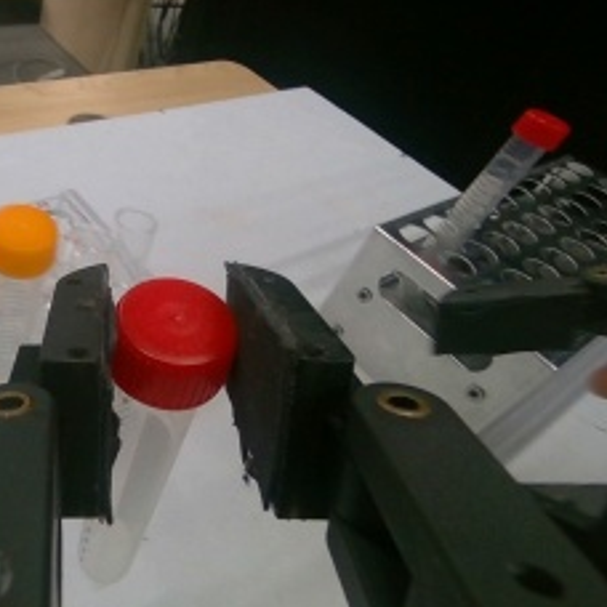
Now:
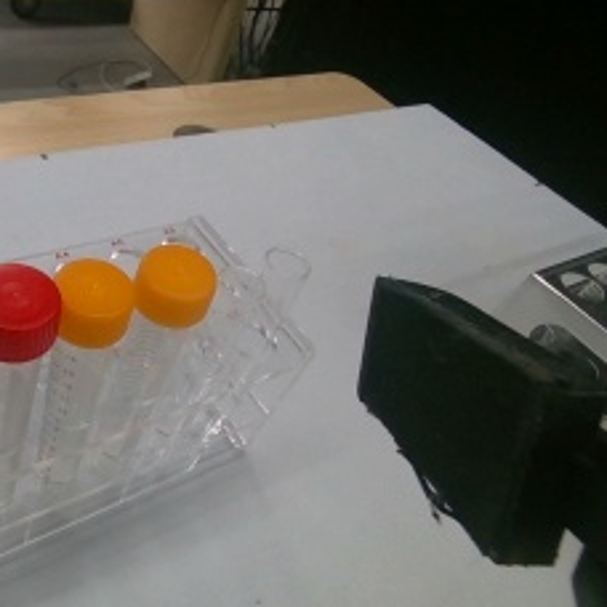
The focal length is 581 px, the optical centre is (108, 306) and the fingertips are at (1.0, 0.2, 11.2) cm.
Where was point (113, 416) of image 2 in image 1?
out of view
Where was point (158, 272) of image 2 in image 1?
[3, 230]
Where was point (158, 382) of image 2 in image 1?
[27, 337]
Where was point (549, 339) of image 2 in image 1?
[398, 284]
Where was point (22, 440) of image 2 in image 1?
out of view
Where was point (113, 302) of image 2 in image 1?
out of view
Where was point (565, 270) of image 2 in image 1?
[404, 223]
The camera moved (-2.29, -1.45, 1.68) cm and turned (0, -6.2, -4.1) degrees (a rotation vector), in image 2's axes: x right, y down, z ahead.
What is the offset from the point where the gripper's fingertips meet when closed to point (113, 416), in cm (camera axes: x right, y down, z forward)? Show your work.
In image 1: out of view, so can't triangulate
Depth by eye: about 17.9 cm
Right of the camera = (x - centre x) * depth / focal length = (113 - 108) * 17.9 / 581 = 0.2 cm
Down from the camera = (y - centre y) * depth / focal length = (416 - 306) * 17.9 / 581 = 3.4 cm
From the fingertips = (right, down, depth) - fingertips = (0.2, 3.4, 17.9) - (1.0, 0.2, 11.2) = (-0.8, 3.2, 6.7) cm
Between the fingers? no
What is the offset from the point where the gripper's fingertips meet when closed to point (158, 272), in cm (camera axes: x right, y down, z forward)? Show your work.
In image 1: (3, 230)
Lens distortion: small
With the camera's turn undone = (3, 230) rotated by (0, 6.2, 4.1) degrees = (72, 226)
Parallax in x = 72 - 158 = -86 px
Pixels from centre = 72 - 108 = -36 px
Depth = (focal length * move right - pixels from centre * move ahead) / parallax = (581 * (-2.29) - (-36) * 1.68) / (-86) = (-1330.49 - (-60.48)) / (-86) = -1270.01 / (-86) = 14.8 cm
Right of the camera = (x - centre x) * depth / focal length = (158 - 108) * 14.8 / 581 = 1.3 cm
Down from the camera = (y - centre y) * depth / focal length = (272 - 306) * 14.8 / 581 = -0.9 cm
From the fingertips = (right, down, depth) - fingertips = (1.3, -0.9, 14.8) - (1.0, 0.2, 11.2) = (0.3, -1.1, 3.6) cm
Between the fingers? no
